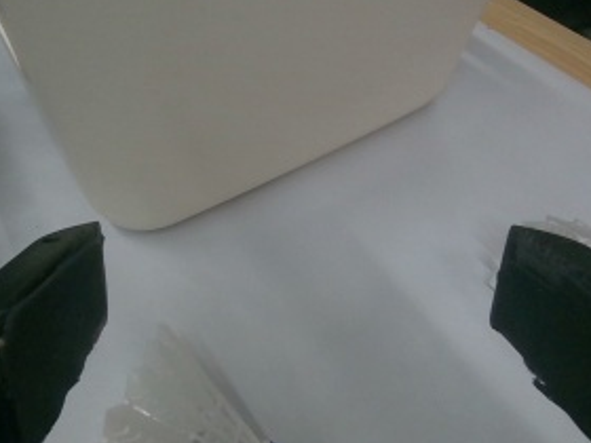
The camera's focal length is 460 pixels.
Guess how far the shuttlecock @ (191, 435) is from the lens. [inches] 5.9
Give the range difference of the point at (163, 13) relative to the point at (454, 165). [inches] -6.1
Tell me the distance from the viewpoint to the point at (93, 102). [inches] 6.1
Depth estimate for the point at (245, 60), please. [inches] 6.8
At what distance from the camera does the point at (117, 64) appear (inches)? 5.7
